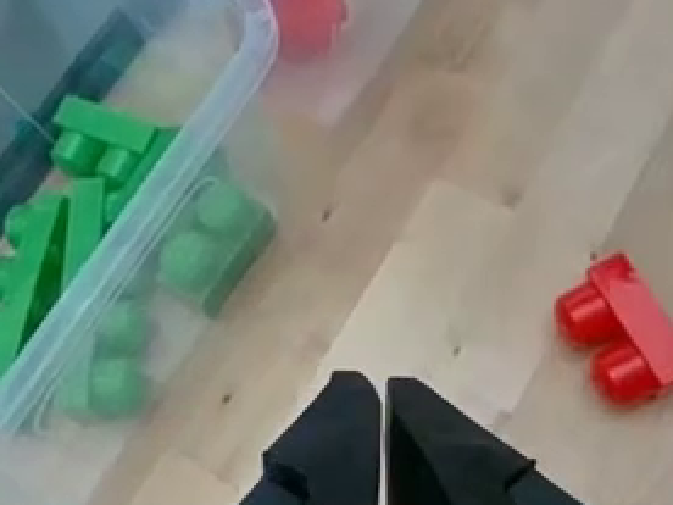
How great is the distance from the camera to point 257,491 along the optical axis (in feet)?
0.229

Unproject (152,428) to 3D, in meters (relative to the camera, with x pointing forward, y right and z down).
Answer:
(0.402, -0.096, 0.091)

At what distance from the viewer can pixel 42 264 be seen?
1.317 ft

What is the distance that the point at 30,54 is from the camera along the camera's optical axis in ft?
1.428

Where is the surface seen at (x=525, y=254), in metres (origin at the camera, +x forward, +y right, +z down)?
(0.412, 0.096, 0.002)

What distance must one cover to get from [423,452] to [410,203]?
1.185ft

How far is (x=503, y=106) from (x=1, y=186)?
29.3 cm

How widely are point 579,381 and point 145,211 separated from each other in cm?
22.3

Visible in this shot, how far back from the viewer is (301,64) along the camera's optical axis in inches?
18.93

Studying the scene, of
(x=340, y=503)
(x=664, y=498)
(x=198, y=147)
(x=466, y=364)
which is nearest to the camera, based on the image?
(x=340, y=503)

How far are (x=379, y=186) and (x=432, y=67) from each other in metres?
0.083

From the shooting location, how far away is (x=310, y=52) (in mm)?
483

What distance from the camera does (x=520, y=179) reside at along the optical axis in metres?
0.430

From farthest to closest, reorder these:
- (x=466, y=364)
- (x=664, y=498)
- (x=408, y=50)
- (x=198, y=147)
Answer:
(x=408, y=50) > (x=466, y=364) > (x=664, y=498) > (x=198, y=147)

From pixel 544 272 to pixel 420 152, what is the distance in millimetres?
96

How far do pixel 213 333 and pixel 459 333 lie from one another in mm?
129

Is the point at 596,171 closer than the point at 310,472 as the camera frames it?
No

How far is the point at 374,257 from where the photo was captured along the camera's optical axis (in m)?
0.424

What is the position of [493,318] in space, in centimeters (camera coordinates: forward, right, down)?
(40.1, 7.8, 3.3)

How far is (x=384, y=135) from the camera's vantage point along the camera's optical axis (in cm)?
45.4

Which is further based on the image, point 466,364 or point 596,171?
point 596,171

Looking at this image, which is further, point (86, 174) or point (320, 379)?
point (86, 174)

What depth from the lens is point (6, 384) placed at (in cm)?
26.6
